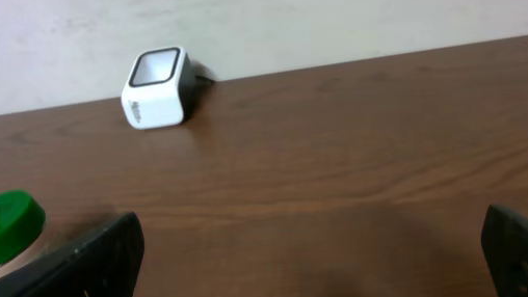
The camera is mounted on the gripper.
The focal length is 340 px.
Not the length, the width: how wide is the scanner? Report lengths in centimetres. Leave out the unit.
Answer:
11.6
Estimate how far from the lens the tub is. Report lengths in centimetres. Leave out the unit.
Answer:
24.8
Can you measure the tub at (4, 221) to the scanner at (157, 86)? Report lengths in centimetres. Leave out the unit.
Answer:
26.3
